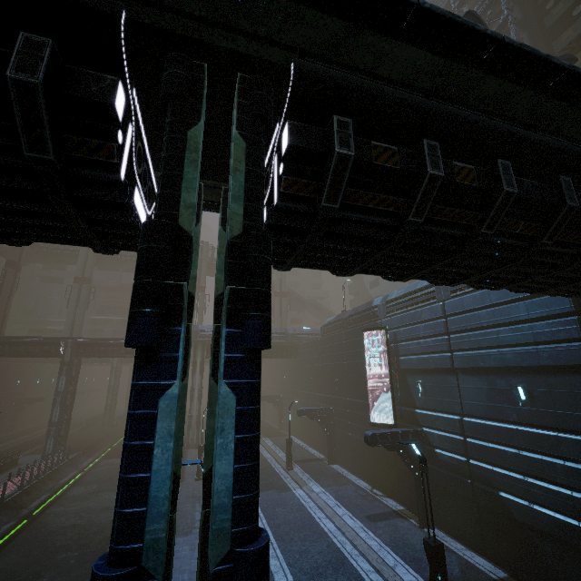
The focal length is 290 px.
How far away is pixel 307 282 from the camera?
7038 cm

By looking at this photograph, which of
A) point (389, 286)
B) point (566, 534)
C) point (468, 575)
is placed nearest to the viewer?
point (566, 534)

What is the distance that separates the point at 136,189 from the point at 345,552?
57.4ft

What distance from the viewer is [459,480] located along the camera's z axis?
47.5 feet

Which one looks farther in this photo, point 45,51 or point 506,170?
point 506,170

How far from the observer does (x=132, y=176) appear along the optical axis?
388 centimetres

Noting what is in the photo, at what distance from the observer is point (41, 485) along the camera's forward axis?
933 inches

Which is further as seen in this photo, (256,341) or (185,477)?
(185,477)

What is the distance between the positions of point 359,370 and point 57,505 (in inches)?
984

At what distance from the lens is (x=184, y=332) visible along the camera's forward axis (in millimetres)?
2914

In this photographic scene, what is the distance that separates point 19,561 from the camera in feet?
49.4

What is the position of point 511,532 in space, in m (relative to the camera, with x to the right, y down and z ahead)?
(9.29, 10.16, 12.20)

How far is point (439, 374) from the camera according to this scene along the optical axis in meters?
16.4

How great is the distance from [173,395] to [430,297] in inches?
701

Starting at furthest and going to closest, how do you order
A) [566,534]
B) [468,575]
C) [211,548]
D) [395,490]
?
[395,490] > [468,575] > [566,534] > [211,548]

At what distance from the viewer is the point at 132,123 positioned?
356 cm

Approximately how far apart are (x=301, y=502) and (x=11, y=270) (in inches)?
1694

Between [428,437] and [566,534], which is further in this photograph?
[428,437]

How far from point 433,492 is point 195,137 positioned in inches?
805

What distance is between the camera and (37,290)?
55.7 m

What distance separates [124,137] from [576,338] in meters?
14.5

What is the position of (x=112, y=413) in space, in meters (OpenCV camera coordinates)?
(-30.13, 20.77, 49.06)

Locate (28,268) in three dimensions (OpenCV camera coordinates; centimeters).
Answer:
(-5702, -484, 6325)
